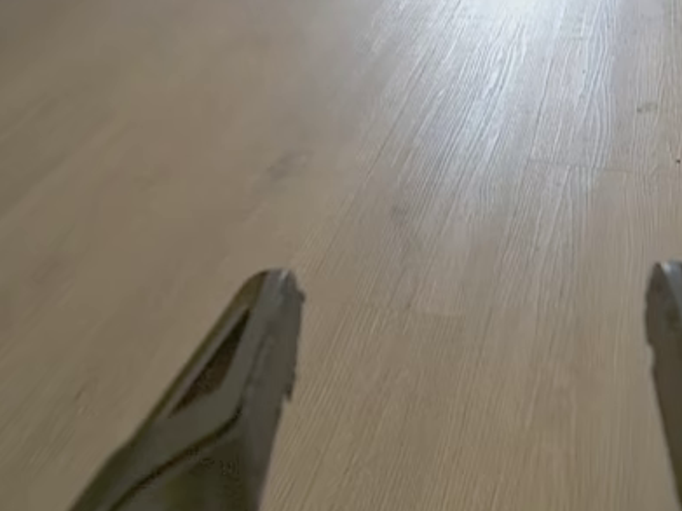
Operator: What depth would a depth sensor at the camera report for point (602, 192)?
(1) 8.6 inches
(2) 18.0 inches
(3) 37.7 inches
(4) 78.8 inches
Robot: 3
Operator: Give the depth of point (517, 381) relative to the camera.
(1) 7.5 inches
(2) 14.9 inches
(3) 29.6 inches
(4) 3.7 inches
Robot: 3
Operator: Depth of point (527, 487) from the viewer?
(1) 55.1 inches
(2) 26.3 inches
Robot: 2
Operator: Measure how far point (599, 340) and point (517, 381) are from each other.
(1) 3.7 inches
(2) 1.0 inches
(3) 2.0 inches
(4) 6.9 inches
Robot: 1
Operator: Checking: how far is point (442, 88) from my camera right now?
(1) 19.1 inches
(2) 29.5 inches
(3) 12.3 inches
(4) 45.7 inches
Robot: 4
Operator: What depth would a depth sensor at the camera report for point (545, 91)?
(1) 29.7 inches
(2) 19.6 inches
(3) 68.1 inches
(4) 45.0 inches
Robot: 4
